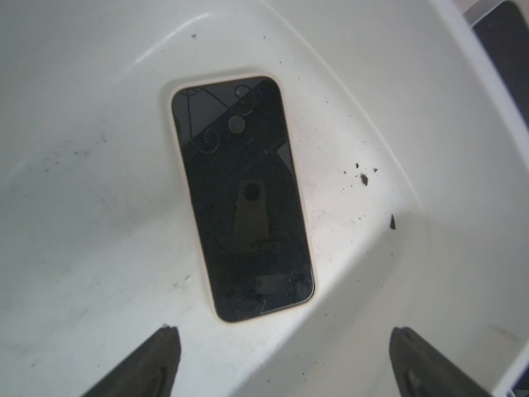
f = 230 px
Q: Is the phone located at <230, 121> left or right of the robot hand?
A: left
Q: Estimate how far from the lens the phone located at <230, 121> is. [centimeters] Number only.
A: 14.8
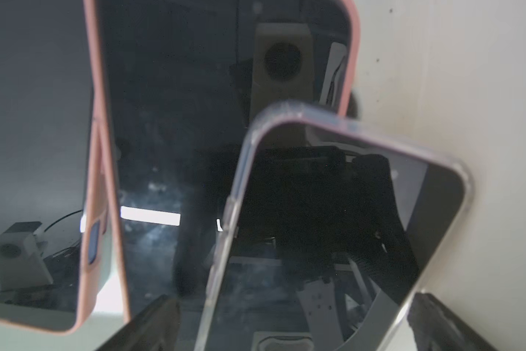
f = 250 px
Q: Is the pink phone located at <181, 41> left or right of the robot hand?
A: left
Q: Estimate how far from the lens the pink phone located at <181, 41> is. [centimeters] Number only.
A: 8.0
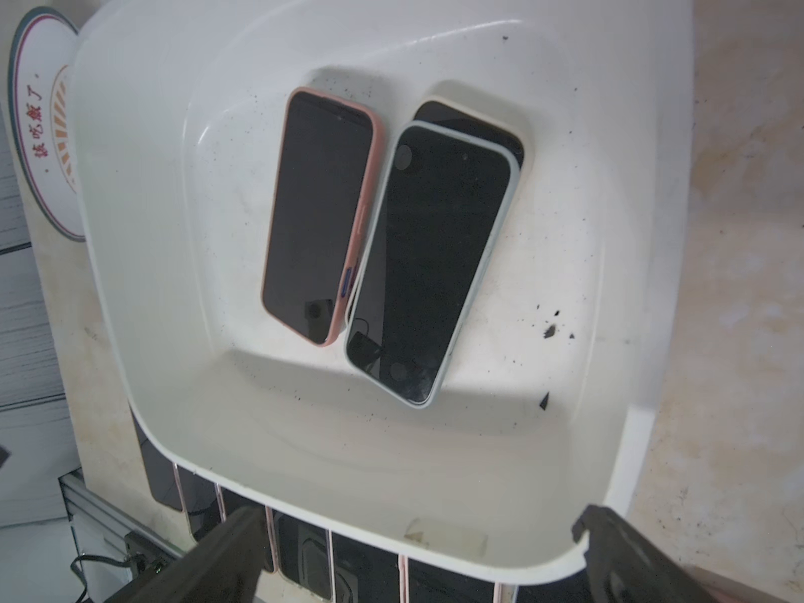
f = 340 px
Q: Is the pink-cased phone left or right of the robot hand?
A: left
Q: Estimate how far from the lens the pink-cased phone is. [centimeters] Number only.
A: 20.3
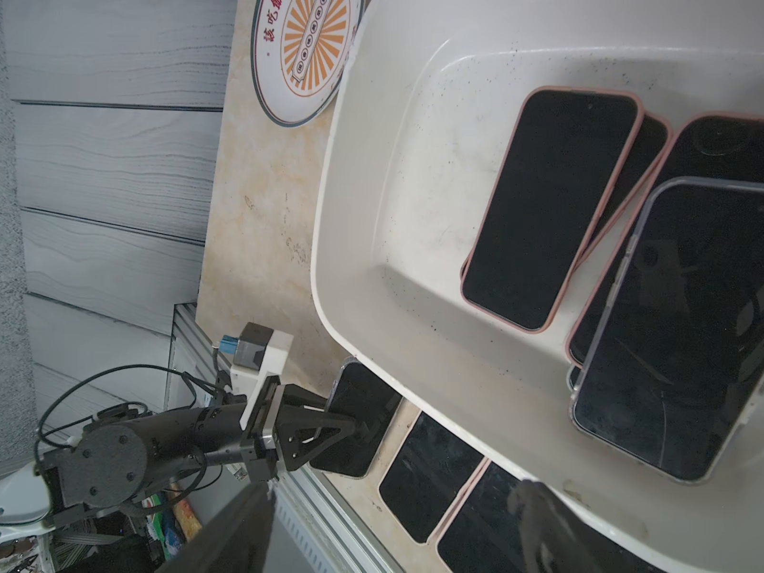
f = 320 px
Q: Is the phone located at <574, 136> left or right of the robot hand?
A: right
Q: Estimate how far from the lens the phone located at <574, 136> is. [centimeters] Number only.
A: 20.0
